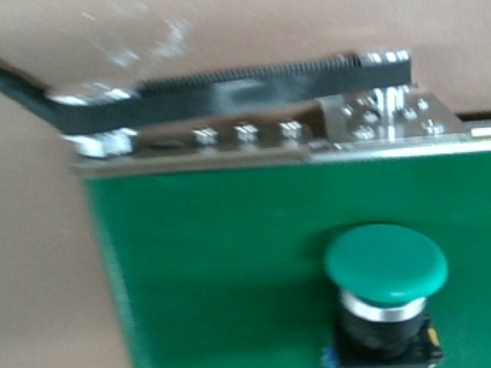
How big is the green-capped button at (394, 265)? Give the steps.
True size ≈ 4.1 cm
Edge pixels: (325, 265), (446, 265)
Apparent size = 446 − 325 = 121 px
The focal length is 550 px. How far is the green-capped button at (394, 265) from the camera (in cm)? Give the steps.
Depth = focal length × true size ÷ apparent size = 550 × 4.1 ÷ 121 = 18.6 cm
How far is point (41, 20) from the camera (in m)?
0.226
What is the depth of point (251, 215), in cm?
19.2
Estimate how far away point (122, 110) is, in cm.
17.7
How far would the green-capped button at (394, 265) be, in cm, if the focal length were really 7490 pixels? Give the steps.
Depth = focal length × true size ÷ apparent size = 7490 × 4.1 ÷ 121 = 253.8 cm
